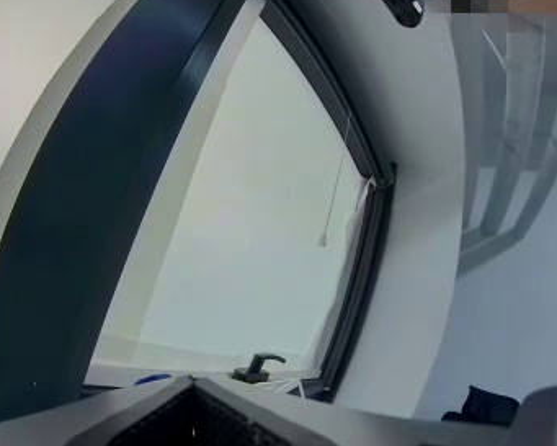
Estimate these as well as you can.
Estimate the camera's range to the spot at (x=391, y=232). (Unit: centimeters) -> Approximately 94.1 centimeters.
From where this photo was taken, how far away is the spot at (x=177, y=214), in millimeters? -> Approximately 337 millimeters.
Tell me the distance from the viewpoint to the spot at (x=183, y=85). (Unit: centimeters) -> Approximately 24.7 centimeters.
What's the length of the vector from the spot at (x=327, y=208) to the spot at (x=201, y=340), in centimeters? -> Approximately 50.6 centimeters.
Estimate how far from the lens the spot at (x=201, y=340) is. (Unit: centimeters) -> Approximately 39.3 centimeters.
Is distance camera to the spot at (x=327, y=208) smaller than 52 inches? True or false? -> True.
